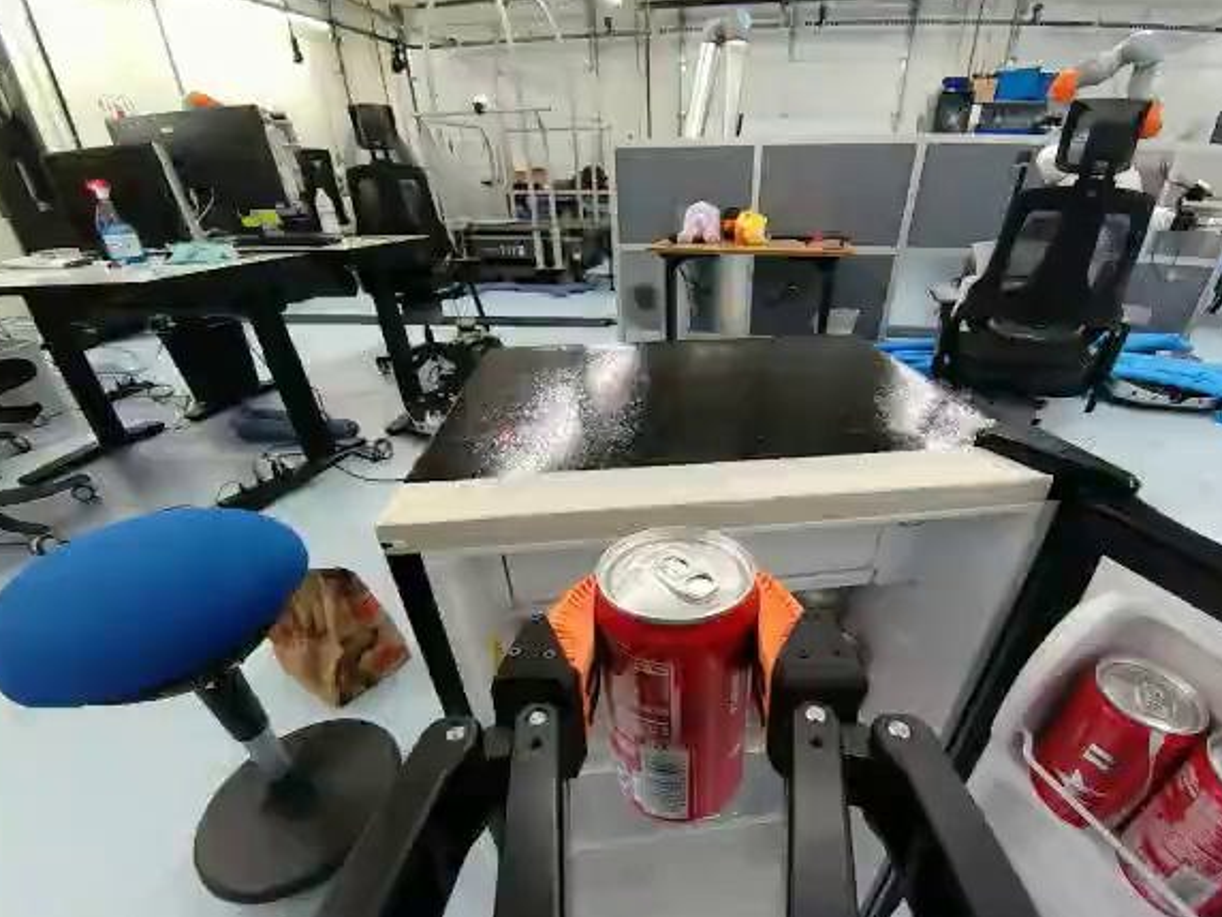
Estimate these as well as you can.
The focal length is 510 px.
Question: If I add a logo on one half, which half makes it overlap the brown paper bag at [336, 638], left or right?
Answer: Left.

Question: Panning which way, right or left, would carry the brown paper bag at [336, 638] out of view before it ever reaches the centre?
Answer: Right.

